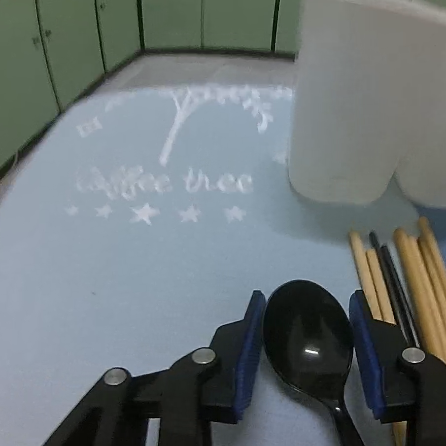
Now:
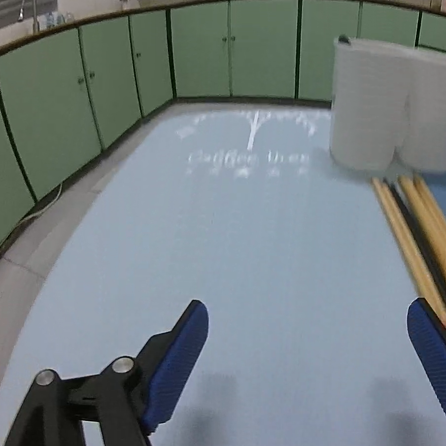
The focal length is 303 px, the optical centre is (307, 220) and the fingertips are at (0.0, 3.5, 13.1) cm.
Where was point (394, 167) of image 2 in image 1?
[388, 204]
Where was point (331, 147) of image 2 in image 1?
[289, 161]
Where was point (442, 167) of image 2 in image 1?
out of view
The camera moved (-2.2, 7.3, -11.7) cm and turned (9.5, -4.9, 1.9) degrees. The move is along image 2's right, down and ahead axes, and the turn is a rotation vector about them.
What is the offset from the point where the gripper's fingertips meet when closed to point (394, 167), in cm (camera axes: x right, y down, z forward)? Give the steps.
In image 1: (388, 204)
Lens distortion: small
Without the rotation = (388, 204) rotated by (-9.5, 4.9, -1.9) degrees = (417, 251)
Shift in y = 251 - 167 = 84 px
Pixels from centre = 251 - 220 = 31 px
Depth = (focal length · move down - pixels from centre · move ahead) / shift = (303 · 7.3 - 31 · (-11.7)) / 84 = (2211.9 - (-362.7)) / 84 = 2574.6 / 84 = 30.6 cm
Right of the camera ≈ 9.1 cm
Down from the camera ≈ -5.5 cm
From the fingertips = (right, down, depth) - fingertips = (9.1, -5.5, 30.6) - (0.0, 3.5, 13.1) = (9.1, -9.0, 17.5) cm
Is that point where the fingertips would close? no
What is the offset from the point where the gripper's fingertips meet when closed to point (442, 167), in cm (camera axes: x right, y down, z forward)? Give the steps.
In image 1: out of view, so can't triangulate
Depth ≈ 30.4 cm
Right of the camera ≈ 14.8 cm
Down from the camera ≈ -5.8 cm
From the fingertips = (right, down, depth) - fingertips = (14.8, -5.8, 30.4) - (0.0, 3.5, 13.1) = (14.8, -9.3, 17.3) cm
Is that point where the fingertips would close? no
